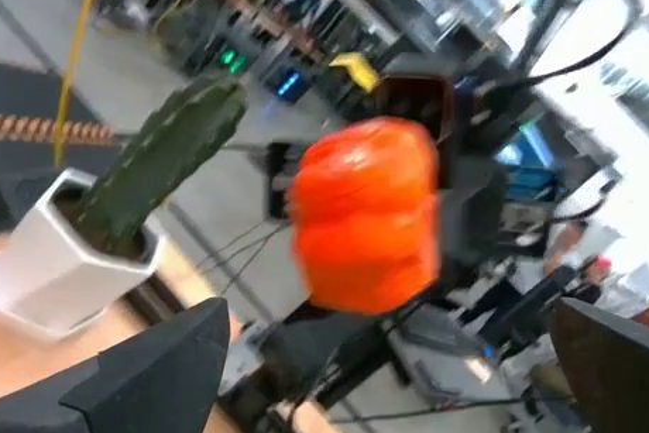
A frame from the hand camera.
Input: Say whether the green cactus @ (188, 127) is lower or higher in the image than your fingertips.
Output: Higher
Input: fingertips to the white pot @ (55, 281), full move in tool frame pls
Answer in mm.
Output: Left by 292 millimeters, down by 131 millimeters, forward by 306 millimeters
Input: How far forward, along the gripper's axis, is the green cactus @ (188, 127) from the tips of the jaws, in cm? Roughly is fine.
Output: 33 centimeters
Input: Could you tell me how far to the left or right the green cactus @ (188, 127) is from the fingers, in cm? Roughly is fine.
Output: Left by 15 centimeters
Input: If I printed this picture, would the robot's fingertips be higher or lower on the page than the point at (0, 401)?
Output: Higher
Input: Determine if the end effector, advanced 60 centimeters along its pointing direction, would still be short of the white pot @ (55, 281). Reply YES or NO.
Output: NO
